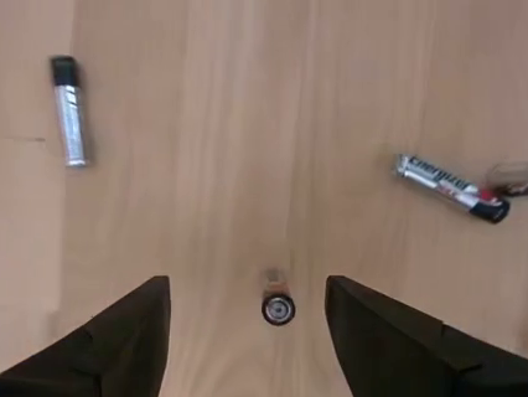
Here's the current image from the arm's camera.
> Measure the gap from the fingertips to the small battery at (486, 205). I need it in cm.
around 9.6 cm
